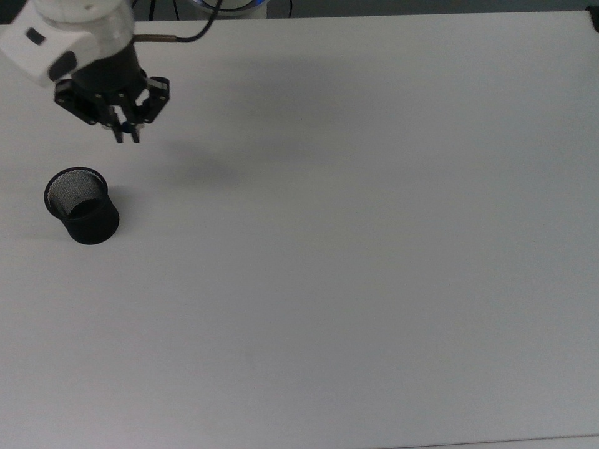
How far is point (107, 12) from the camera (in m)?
0.51
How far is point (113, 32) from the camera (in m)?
0.53
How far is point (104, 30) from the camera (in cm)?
51.9
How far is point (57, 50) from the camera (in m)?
0.51
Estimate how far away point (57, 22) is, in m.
0.50
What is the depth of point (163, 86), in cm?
64.5
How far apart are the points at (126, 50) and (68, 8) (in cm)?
8.6
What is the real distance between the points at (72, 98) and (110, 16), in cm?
16.0
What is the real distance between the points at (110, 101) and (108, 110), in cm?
1.4
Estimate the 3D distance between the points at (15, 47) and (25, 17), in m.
0.03
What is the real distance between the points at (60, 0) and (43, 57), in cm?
5.4
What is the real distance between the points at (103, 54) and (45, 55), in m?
0.06
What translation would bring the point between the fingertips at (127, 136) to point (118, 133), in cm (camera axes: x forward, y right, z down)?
-1.6, -0.7, -0.1
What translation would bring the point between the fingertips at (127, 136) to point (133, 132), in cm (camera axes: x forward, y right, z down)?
-2.5, 1.4, -0.1
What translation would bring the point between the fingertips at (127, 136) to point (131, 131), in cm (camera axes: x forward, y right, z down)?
-2.7, 1.2, -0.1
